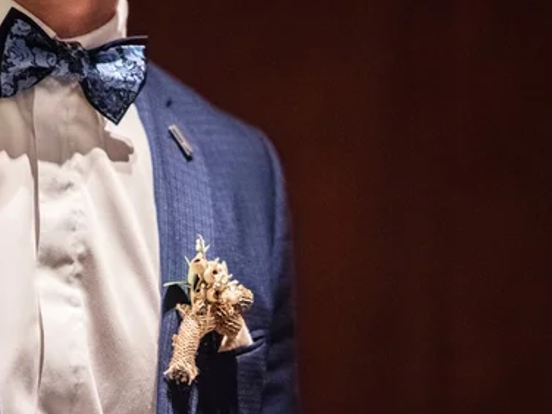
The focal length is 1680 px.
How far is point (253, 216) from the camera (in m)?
1.34
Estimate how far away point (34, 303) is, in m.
1.17
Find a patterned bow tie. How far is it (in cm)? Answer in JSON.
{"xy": [69, 63], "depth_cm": 124.3}
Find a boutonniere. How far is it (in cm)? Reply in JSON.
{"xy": [207, 313], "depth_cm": 122.8}
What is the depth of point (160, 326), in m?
1.23
